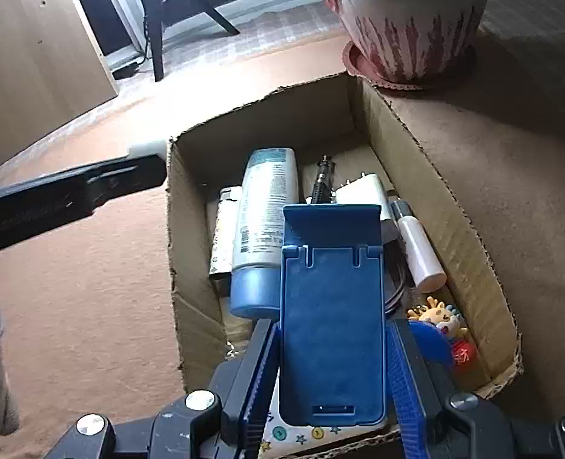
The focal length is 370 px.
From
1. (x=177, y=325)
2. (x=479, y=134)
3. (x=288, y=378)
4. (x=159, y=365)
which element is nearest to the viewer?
(x=288, y=378)

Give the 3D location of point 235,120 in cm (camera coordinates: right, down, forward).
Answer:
(-4.0, -9.1, 30.2)

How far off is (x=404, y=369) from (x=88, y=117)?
0.61m

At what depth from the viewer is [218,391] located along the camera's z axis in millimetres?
83

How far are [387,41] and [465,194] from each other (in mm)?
156

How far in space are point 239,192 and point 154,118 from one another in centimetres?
22.5

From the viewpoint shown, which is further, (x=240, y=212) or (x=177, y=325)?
(x=240, y=212)

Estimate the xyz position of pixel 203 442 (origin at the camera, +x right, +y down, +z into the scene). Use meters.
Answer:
(-0.018, 0.045, 0.069)

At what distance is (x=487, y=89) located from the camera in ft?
1.07

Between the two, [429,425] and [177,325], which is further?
[177,325]

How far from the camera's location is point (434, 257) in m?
0.22

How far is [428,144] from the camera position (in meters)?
0.30

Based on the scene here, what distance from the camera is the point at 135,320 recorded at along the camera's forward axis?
0.950ft

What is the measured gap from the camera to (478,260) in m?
0.18

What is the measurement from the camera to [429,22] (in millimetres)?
264

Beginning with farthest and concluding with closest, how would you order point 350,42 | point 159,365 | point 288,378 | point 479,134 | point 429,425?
point 350,42 → point 479,134 → point 159,365 → point 288,378 → point 429,425

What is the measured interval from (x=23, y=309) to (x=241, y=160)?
29.8 cm

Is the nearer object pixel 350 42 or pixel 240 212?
pixel 240 212

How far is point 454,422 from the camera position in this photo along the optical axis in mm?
68

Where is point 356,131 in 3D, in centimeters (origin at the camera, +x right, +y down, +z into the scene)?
(6.6, -9.0, 32.6)

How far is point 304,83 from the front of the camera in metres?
0.29

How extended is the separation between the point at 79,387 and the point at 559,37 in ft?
2.26

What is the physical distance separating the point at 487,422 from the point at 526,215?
0.23 meters
